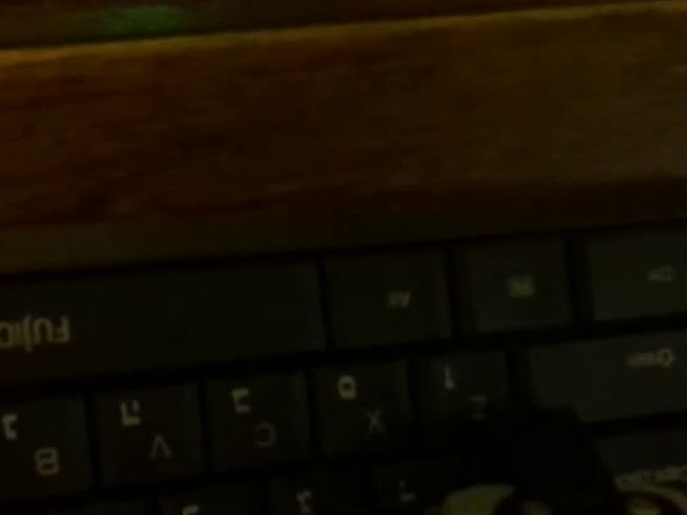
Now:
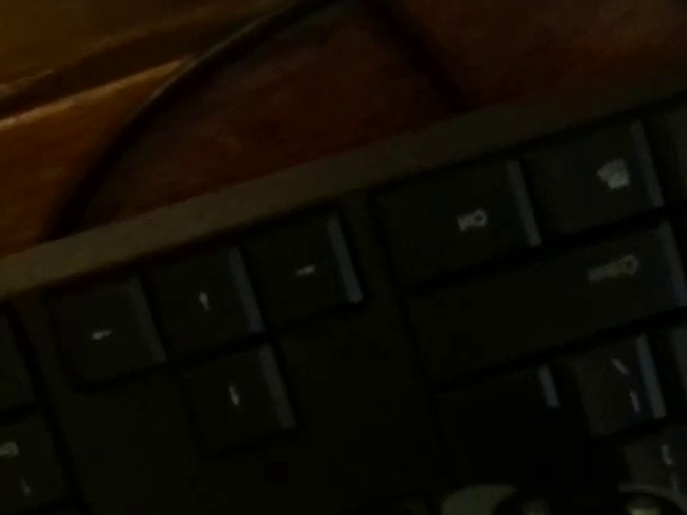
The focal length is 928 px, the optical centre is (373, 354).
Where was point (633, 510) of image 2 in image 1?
on the gripper
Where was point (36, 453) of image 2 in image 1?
out of view
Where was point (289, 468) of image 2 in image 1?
out of view
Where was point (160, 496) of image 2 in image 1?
out of view
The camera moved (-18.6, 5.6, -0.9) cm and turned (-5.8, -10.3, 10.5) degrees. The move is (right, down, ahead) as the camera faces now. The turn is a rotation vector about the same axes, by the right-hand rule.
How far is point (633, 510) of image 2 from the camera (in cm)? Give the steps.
In image 1: it moves with the camera, so can't triangulate
Depth ≈ 12.8 cm
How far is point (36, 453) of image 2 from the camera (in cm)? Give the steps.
In image 1: out of view, so can't triangulate
Depth ≈ 17.4 cm
